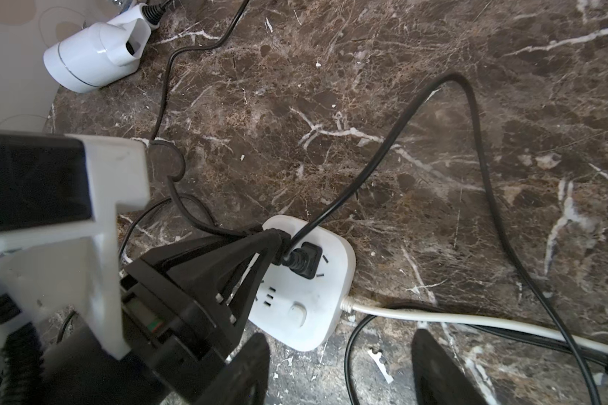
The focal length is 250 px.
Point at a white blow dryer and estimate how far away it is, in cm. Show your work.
Location: (92, 59)
Opposite edges: (52, 76), (151, 31)
Size in the image = √((151 - 52)² + (76 - 31)²) = 109 px
Actual size ≈ 16.5 cm
Distance = focal length × actual size / size in the image = 250 × 16.5 / 109 = 37.8 cm
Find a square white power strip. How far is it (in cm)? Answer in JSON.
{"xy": [296, 311], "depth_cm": 21.4}
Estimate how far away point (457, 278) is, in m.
0.206
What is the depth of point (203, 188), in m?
0.315
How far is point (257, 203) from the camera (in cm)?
28.4
